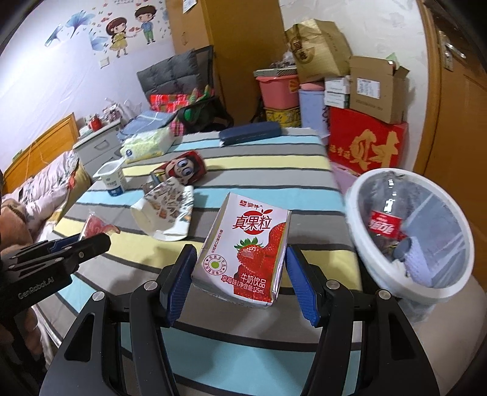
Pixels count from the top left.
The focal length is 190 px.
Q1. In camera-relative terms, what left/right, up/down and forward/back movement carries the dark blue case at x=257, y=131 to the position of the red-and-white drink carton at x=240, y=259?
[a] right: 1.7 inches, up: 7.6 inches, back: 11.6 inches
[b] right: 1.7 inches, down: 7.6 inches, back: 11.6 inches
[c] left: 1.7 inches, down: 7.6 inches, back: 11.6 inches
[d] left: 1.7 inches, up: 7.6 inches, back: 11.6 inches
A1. c

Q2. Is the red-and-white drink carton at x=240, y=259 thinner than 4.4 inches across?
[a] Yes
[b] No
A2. a

